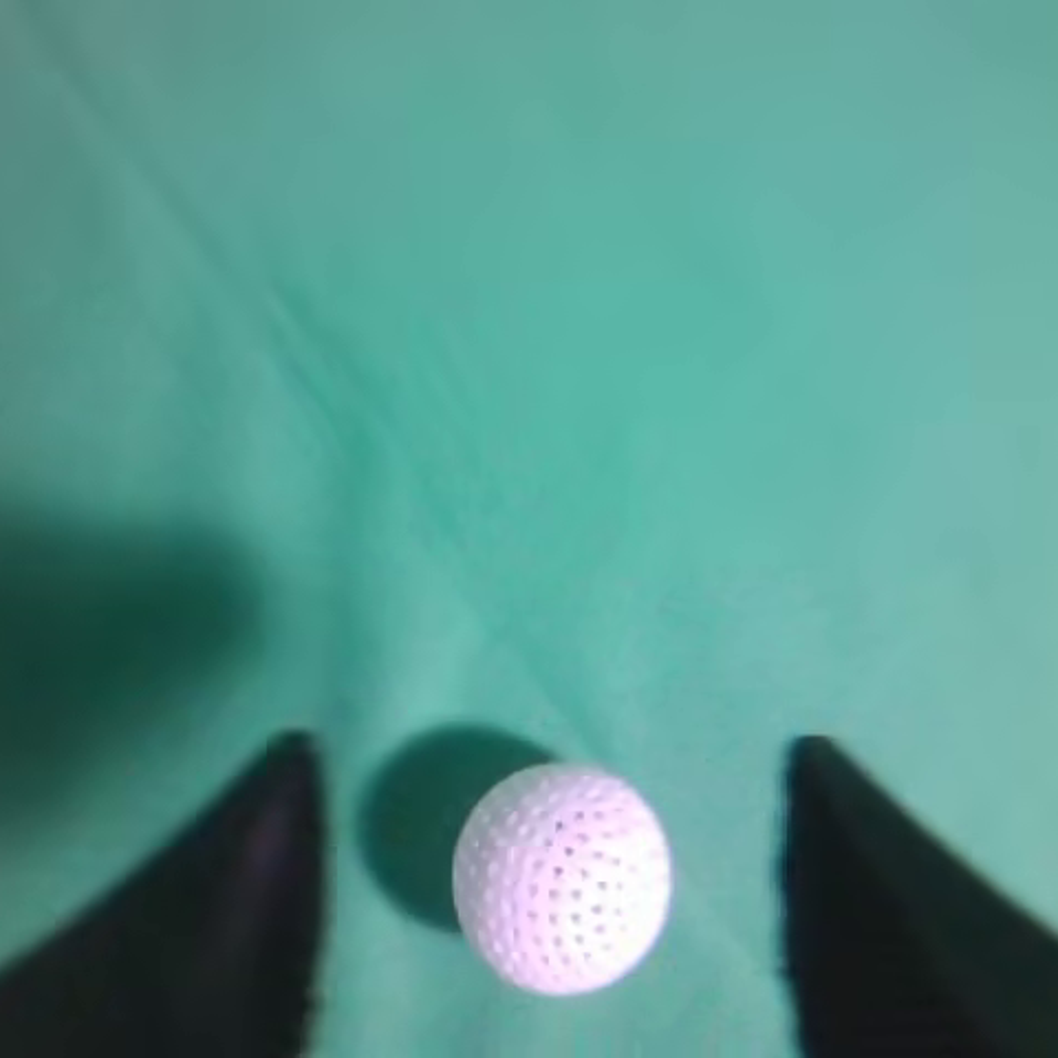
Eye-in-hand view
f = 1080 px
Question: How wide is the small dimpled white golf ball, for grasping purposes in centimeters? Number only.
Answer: 4.4

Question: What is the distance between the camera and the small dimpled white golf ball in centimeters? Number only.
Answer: 20.8

